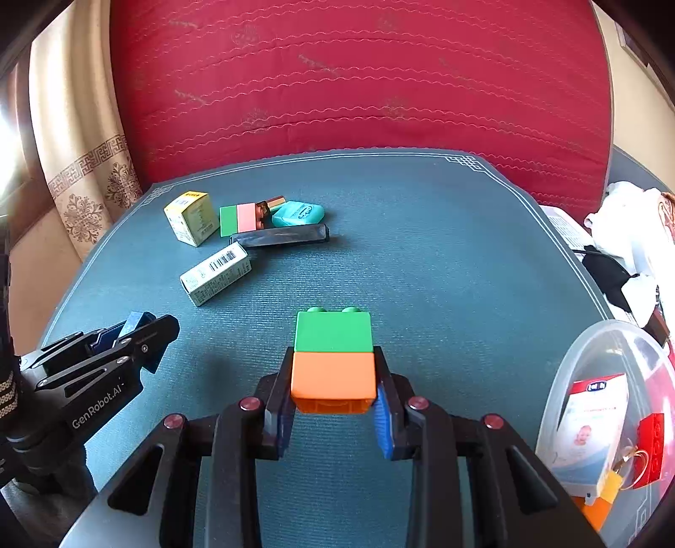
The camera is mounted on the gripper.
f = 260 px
<question>To slip past the white barcode box at 230,263 without contact, should the gripper travel along the left or right part of the frame?</question>
<answer>Right.</answer>
<question>Suppose the length of the white barcode box at 230,263 minus the length of the green block at 319,331 came out below zero. Must something have gone wrong?</question>
<answer>Yes.</answer>
<question>Taking x to grow rightward, would the offset dx = x_centre - x_object for the white barcode box at 230,263 be positive or negative?</question>
<answer>Positive.</answer>
